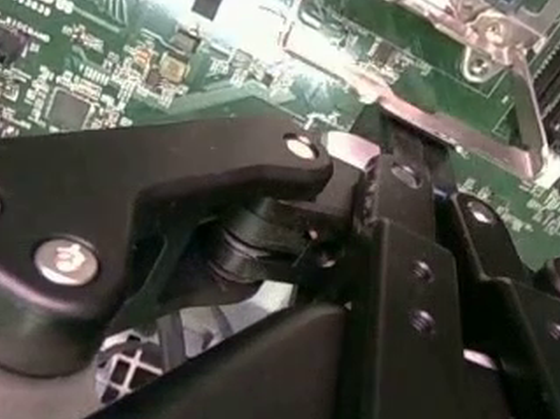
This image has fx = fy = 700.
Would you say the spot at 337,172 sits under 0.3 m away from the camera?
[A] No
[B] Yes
B

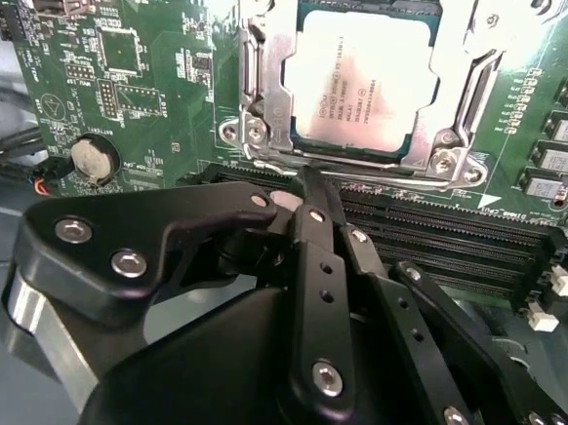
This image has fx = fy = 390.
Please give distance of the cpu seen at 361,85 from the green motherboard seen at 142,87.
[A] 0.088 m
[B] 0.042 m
A

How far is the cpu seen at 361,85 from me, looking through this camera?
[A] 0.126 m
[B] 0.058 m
A

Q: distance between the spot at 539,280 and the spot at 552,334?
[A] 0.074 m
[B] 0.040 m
B

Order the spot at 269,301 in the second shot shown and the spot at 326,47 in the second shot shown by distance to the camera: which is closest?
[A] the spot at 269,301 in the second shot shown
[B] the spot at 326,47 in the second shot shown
A

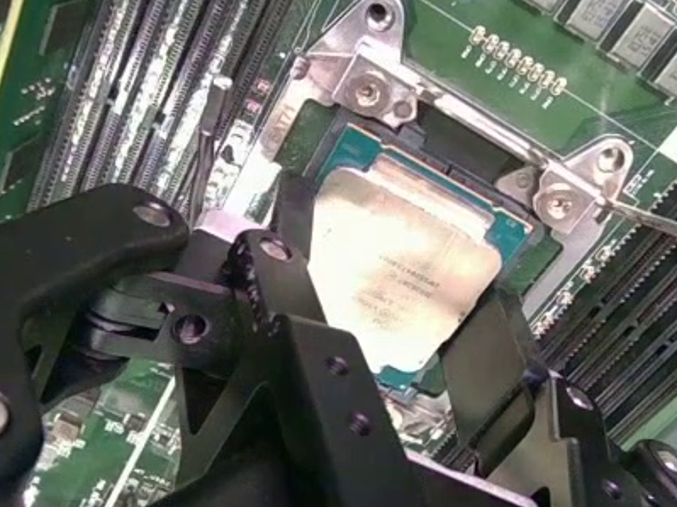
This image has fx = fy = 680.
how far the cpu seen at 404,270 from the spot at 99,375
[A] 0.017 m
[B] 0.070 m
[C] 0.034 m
B

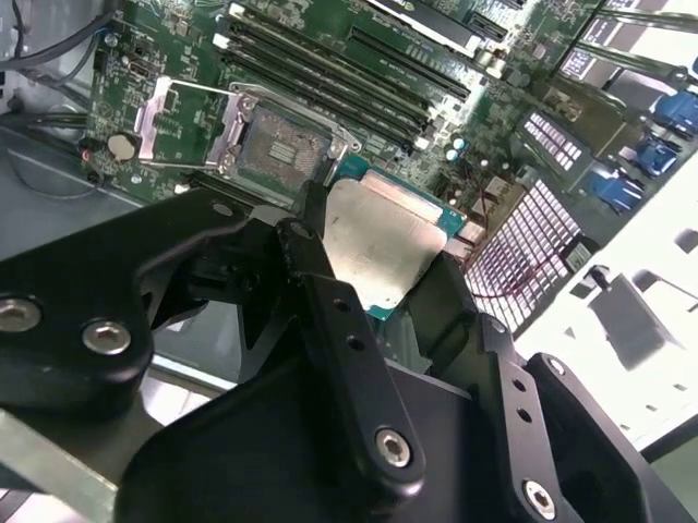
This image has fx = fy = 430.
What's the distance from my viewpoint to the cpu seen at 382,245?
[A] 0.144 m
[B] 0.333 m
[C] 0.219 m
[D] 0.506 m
A

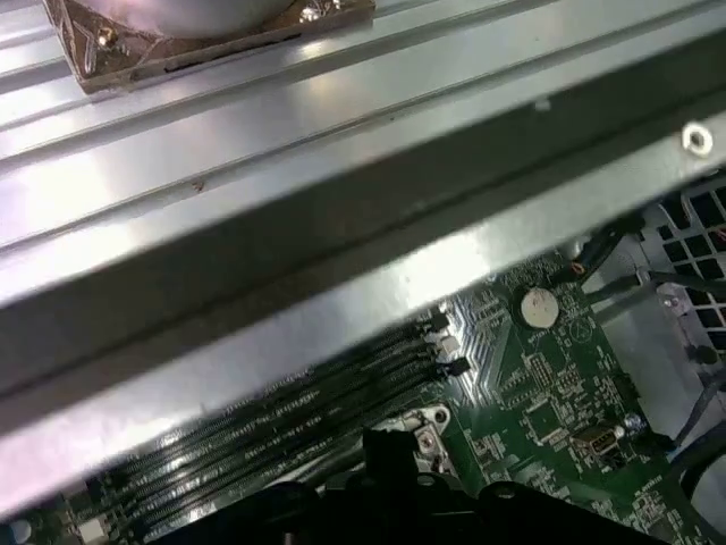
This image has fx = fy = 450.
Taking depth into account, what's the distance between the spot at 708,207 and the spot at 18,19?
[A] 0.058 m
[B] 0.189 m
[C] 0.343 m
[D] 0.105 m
C

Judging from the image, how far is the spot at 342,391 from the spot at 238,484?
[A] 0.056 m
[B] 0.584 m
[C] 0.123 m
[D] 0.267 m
A

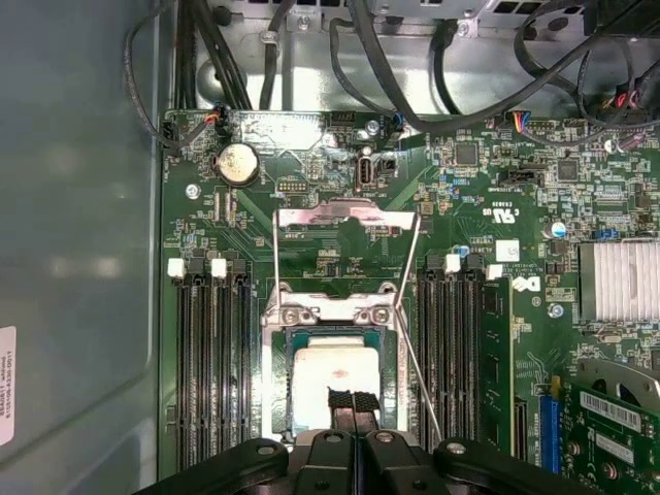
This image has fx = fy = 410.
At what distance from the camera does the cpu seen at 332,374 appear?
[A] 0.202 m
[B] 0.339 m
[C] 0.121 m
A

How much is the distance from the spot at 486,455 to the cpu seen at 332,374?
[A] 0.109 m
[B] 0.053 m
A

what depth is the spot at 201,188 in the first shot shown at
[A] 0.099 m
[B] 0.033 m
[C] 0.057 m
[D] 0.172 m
A

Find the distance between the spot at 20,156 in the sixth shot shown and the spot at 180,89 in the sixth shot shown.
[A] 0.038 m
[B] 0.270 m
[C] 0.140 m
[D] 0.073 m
C

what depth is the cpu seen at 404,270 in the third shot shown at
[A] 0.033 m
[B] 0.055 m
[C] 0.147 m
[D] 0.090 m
C

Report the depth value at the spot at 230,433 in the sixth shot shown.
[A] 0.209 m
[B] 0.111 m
A

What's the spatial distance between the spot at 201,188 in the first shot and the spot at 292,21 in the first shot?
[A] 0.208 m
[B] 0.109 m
B

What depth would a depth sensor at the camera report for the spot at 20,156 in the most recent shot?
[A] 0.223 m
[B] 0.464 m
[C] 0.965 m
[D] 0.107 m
D

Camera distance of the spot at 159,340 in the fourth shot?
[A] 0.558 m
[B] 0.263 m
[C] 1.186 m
B

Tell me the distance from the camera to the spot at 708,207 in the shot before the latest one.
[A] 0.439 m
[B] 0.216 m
B

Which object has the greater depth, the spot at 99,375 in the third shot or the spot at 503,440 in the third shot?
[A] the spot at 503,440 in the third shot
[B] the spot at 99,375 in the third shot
A

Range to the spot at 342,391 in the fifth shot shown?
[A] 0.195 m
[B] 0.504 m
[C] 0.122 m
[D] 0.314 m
A

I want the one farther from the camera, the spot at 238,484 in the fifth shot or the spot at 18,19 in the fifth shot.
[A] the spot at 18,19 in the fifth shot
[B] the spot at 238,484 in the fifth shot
A

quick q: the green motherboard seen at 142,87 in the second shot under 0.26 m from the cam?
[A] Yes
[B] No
A

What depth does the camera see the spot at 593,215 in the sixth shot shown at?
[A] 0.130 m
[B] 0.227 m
B

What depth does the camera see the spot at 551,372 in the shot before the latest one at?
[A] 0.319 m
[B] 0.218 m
B

